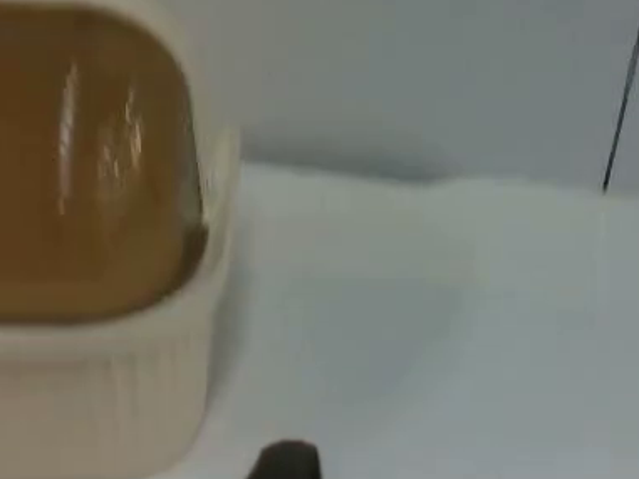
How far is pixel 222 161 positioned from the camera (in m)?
0.608

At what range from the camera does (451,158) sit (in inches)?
34.22

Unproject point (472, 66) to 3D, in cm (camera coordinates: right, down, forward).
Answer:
(12.2, -14.0, 81.5)

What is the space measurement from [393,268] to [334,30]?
20.5cm

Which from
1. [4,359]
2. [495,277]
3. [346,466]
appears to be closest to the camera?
[4,359]

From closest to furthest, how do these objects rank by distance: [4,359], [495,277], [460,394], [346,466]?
1. [4,359]
2. [346,466]
3. [460,394]
4. [495,277]

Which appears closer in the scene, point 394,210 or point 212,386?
point 212,386

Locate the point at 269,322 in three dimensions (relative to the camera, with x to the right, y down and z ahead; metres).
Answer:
(-0.035, 0.057, 0.704)

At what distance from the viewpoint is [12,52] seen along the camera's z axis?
52.2 cm

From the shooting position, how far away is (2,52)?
521 millimetres

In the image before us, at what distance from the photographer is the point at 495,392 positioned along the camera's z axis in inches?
25.70

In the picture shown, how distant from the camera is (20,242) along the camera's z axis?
19.99 inches

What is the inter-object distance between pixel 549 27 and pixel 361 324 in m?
0.279

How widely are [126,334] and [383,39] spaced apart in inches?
15.81

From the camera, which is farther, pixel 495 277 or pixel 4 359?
pixel 495 277

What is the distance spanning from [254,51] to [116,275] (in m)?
0.379

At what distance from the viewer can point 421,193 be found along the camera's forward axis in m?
0.846

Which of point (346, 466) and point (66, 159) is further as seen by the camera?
point (346, 466)

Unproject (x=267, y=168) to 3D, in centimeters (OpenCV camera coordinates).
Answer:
(-4.4, -6.1, 87.2)

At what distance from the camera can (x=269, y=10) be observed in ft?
2.703

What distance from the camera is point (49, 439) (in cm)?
55.4

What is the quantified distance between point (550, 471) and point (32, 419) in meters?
0.294

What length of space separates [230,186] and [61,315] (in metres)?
0.140
